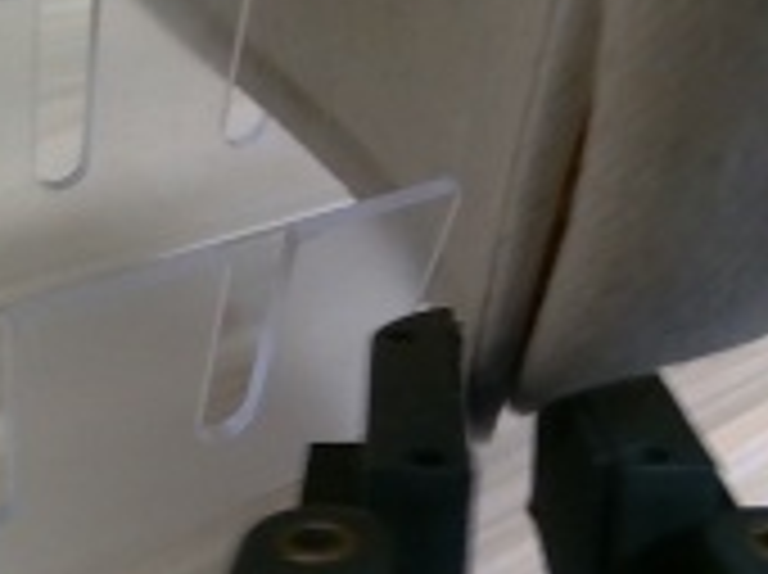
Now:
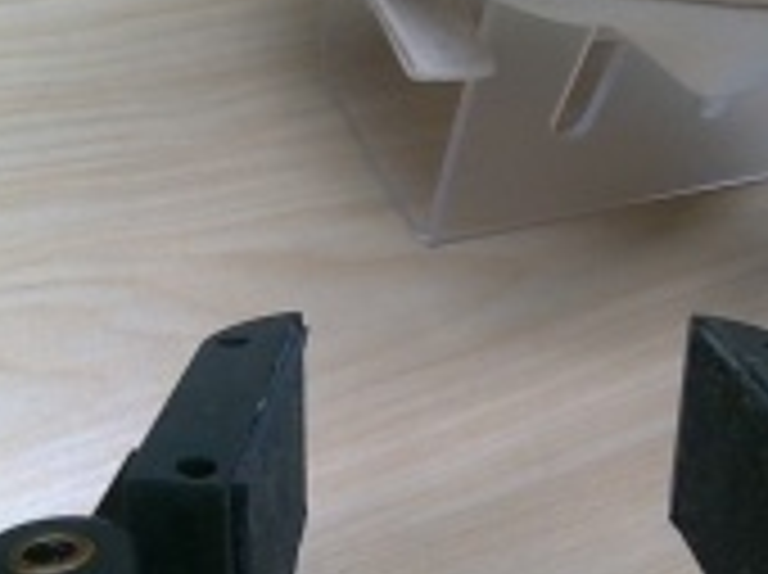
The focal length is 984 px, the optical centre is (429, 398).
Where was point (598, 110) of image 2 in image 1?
[34, 482]
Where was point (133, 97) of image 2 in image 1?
out of view
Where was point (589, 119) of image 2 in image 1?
[23, 497]
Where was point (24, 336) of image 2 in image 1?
out of view
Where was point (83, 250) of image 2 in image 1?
out of view
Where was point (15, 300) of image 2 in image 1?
out of view
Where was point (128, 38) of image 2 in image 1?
out of view
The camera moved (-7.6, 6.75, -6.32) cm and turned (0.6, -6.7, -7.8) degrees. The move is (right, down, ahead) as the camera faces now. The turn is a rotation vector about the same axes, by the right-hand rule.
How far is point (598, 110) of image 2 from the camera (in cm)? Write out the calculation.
Same point in image 1: (34, 482)
Lens distortion: small
Without the rotation = (34, 482) rotated by (-0.6, 6.7, 7.8) degrees = (154, 444)
Disparity in x = 154 - 598 = -444 px
Pixels from centre = 154 - 429 = -275 px
Depth = (focal length * move right - pixels from centre * move ahead) / disparity = (984 * (-7.6) - (-275) * (-6.32)) / (-444) = (-7478.4 - 1738) / (-444) = -9216.4 / (-444) = 20.8 cm
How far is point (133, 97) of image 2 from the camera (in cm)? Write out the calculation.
Same point in image 1: out of view, so can't triangulate
Depth: about 23.1 cm
